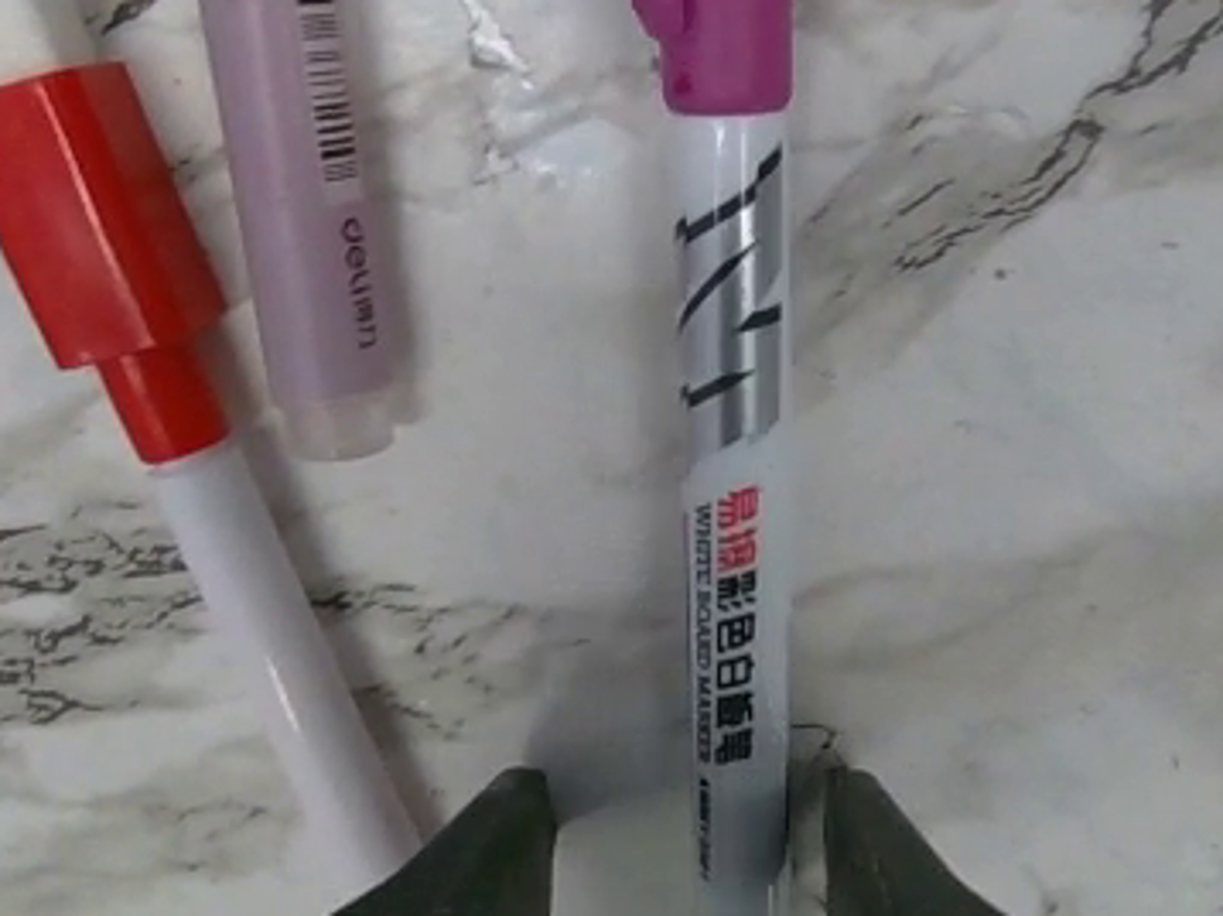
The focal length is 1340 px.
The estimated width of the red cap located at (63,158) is 1.5 cm.
